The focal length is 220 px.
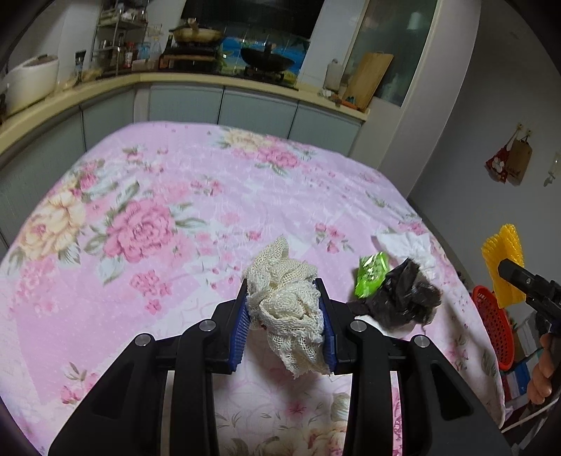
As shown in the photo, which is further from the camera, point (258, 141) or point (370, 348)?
point (258, 141)

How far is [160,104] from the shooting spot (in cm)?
76.2

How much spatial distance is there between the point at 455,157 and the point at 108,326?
251.2 centimetres

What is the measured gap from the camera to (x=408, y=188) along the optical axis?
1.029 metres

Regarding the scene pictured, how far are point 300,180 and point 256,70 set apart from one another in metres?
1.058

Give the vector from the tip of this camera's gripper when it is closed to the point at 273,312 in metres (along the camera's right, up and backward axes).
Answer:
(-0.002, 0.002, 0.044)

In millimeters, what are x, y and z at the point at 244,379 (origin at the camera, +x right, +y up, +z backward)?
(-23, -95, -116)

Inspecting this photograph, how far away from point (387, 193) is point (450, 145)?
2.091 m

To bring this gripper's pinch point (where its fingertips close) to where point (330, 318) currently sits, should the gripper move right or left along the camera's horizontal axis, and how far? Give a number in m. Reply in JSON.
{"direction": "right", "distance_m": 0.021}

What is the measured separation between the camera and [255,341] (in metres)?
0.140

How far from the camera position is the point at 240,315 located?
0.287 ft

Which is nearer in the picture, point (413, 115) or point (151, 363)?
point (151, 363)

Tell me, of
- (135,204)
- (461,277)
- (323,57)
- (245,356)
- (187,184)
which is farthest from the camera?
(461,277)

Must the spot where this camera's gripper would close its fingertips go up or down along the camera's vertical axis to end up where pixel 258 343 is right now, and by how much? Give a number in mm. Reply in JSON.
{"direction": "down", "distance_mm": 43}

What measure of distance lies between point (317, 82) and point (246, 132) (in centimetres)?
126.2

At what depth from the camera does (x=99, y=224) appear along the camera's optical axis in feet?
0.533

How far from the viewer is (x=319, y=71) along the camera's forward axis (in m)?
1.206

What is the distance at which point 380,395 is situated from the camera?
0.138 ft

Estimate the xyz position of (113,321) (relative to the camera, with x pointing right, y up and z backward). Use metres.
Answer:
(-0.121, -0.064, -0.112)

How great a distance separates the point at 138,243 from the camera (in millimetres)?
166

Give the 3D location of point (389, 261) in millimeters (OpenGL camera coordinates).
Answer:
(137, -35, -244)

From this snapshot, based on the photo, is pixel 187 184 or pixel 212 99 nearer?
pixel 187 184

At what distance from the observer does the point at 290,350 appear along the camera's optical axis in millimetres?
87

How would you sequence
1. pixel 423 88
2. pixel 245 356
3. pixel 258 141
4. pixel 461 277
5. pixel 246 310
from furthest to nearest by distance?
pixel 461 277 > pixel 423 88 > pixel 258 141 > pixel 245 356 > pixel 246 310

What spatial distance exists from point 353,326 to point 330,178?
1.063ft

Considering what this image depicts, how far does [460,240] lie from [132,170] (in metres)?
2.338

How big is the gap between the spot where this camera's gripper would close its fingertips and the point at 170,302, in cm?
8.4
